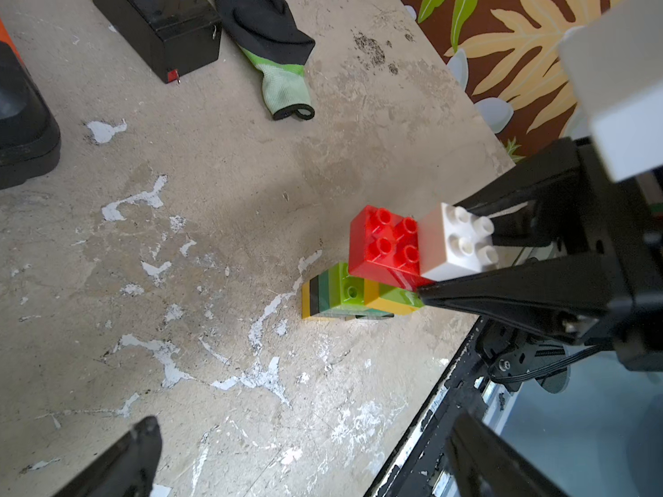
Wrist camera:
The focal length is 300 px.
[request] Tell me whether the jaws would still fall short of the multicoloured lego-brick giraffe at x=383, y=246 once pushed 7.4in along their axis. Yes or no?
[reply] No.
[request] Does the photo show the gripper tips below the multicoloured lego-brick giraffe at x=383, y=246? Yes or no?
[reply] Yes.
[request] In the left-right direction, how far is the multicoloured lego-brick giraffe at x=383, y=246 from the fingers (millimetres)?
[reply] Roughly 36mm right for the multicoloured lego-brick giraffe at x=383, y=246.
